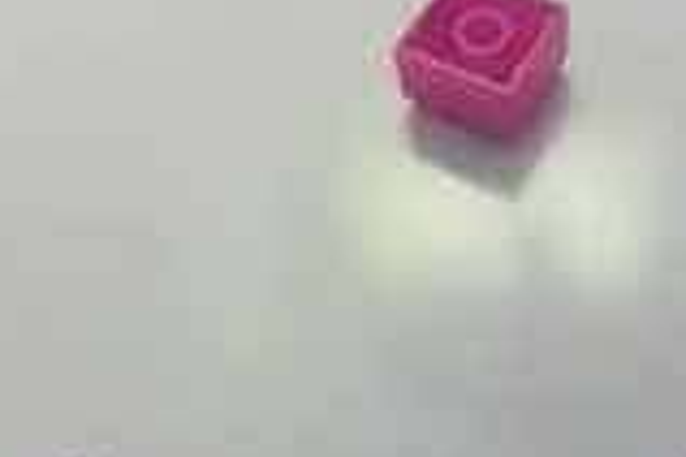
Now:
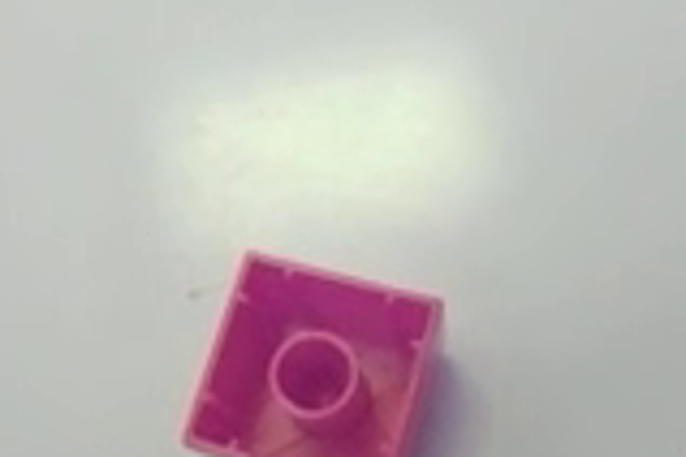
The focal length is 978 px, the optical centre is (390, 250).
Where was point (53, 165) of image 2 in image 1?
out of view
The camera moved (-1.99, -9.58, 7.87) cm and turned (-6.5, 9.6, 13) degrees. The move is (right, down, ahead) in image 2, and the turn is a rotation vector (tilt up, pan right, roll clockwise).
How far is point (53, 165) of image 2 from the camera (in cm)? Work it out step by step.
In image 1: out of view, so can't triangulate
Depth by eye ≈ 18.4 cm
